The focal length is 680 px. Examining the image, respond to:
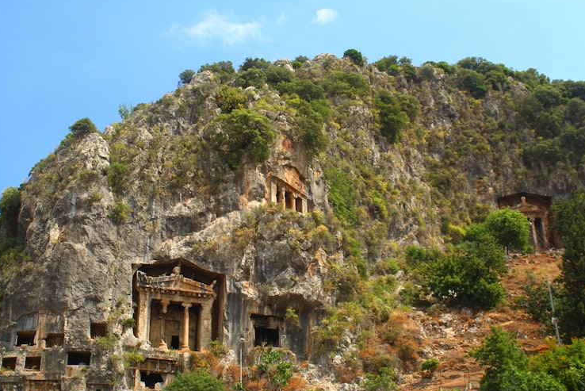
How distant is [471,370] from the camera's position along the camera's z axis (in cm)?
3893

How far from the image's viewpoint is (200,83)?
5845 centimetres

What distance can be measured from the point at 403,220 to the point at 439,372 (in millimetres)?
22627

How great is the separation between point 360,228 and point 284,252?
494 inches

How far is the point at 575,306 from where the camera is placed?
3804cm

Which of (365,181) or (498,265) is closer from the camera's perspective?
(498,265)

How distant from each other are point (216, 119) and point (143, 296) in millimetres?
14894

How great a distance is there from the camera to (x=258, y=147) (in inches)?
1927

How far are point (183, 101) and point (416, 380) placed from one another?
2957 centimetres

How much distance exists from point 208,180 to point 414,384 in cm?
1988

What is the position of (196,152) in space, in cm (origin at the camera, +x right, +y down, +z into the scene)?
(-693, -308, 4913)

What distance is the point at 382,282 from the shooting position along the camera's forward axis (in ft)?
169

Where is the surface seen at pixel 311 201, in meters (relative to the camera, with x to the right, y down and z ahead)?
(1.46, 0.50, 53.60)

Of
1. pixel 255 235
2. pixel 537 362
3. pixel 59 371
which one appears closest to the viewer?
pixel 537 362

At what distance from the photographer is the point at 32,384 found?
38.2 meters

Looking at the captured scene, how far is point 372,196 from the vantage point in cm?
5988

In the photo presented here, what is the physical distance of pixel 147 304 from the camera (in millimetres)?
43317

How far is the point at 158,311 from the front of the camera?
148ft

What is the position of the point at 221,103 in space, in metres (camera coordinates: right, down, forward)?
(-5.65, -7.33, 54.47)

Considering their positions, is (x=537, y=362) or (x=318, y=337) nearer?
(x=537, y=362)

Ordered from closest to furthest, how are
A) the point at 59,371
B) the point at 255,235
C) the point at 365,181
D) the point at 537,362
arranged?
1. the point at 537,362
2. the point at 59,371
3. the point at 255,235
4. the point at 365,181

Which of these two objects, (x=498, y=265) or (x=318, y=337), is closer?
(x=318, y=337)

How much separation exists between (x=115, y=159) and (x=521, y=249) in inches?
1474
